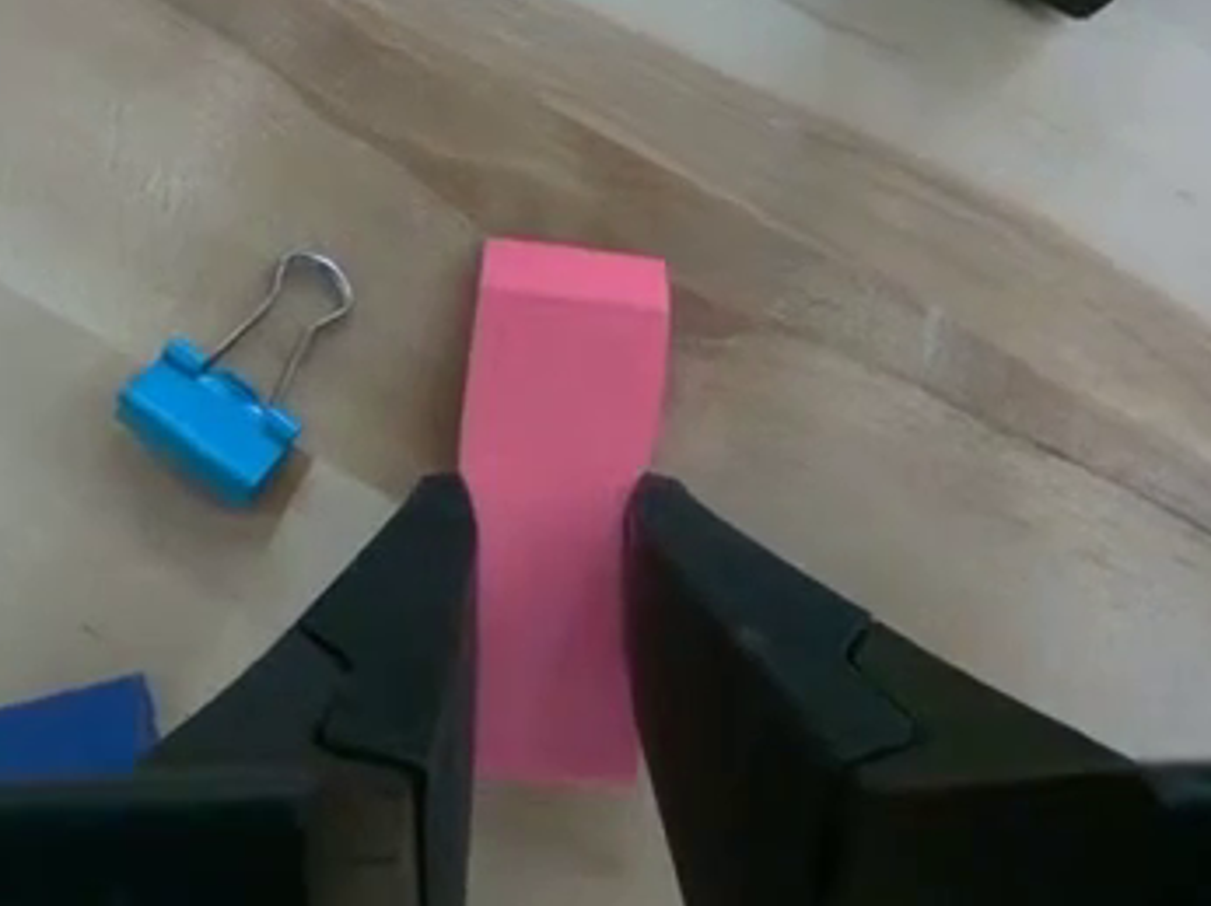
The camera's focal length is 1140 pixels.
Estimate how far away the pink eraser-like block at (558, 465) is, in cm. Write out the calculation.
Actual size ≈ 5.0 cm
Edge pixels: (534, 781), (575, 250)
Apparent size = √((575 − 534)² + (781 − 250)²) = 533 px
Depth = focal length × actual size / apparent size = 1140 × 5.0 / 533 = 10.7 cm
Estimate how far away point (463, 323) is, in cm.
11.6
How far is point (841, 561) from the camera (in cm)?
11.5
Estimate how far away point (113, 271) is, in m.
0.115
